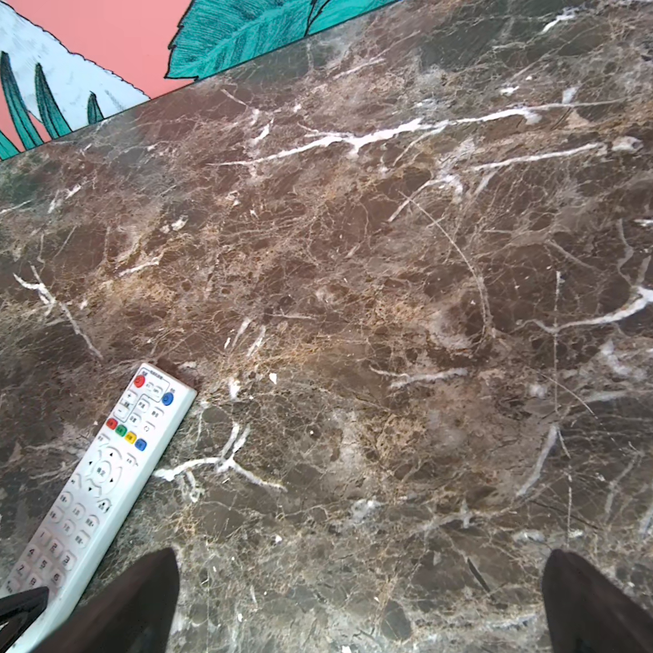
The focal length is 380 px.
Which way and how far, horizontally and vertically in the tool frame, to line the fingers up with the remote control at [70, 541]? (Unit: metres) 0.188 m to the left; 0.129 m down
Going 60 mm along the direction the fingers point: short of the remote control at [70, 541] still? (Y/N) Y
